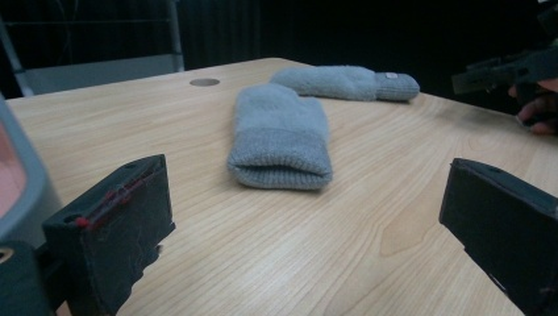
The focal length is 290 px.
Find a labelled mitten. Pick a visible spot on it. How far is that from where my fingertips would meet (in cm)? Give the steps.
Where the fingertips would meet: pixel (303, 177), depth ≈ 11.4 cm
Labelled mitten: pixel (278, 156), depth ≈ 21.3 cm
Forward = object depth − fingertip depth = 21.3 − 11.4 = 9.9 cm
Right of the fingertips ≈ -1.0 cm
Down from the fingertips ≈ -0.9 cm
Straight-line distance = √(forward² + right² + down²) = √(9.9² + (-1.0)² + (-0.9)²) = 10.0 cm
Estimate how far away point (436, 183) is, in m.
0.24
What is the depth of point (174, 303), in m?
0.14
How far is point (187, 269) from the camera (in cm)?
16.0
